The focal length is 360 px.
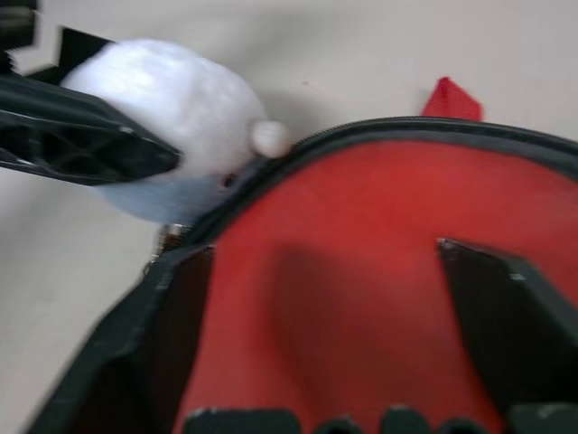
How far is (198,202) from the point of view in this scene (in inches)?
5.36

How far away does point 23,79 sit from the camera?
10.3cm

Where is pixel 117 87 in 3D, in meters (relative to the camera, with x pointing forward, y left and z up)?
(0.113, 0.053, 0.042)

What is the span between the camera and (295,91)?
19.2cm

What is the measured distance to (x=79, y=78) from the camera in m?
0.121

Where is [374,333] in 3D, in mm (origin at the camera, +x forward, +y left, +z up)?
(91, -23, -30)

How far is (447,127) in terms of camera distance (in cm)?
13.2

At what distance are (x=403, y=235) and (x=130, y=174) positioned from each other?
0.087 metres

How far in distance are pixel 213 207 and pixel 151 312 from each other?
80mm

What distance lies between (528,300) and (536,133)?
0.255ft

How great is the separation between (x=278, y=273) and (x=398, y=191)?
0.048m

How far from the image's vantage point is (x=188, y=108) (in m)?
0.116

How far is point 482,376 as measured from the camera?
79 millimetres

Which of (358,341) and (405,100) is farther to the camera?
(405,100)

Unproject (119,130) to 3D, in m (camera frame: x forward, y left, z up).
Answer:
(0.102, 0.048, 0.025)

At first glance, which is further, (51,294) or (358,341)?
(51,294)

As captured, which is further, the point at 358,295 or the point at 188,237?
the point at 188,237

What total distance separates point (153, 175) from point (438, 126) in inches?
4.11

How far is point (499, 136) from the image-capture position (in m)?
0.125

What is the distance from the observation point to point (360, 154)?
0.425 feet

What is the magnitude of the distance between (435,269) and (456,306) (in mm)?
12
